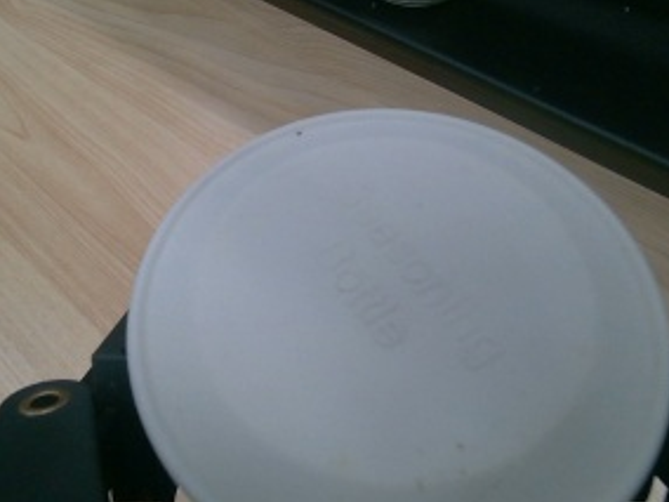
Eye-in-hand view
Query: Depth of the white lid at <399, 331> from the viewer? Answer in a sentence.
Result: The white lid at <399, 331> lies at roughly 7.1 cm from the camera.
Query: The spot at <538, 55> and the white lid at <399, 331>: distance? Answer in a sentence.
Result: The spot at <538, 55> and the white lid at <399, 331> sit about 24.1 cm from each other.
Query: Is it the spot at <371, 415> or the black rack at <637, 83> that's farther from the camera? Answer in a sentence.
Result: Depth comparison of the spot at <371, 415> and the black rack at <637, 83>: the farther is the black rack at <637, 83>.
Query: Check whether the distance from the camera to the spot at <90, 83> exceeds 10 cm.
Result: Yes.
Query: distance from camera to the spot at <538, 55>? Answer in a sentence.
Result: The distance between the lens and the spot at <538, 55> is 26.4 cm.
